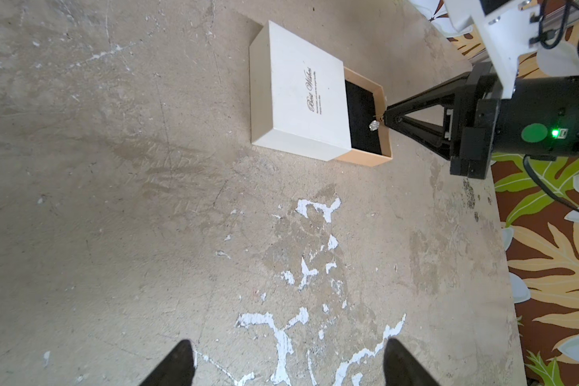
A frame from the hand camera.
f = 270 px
you're the gripper. is the earring at column 374, row 125 less than 10 cm from your fingertips?
=> no
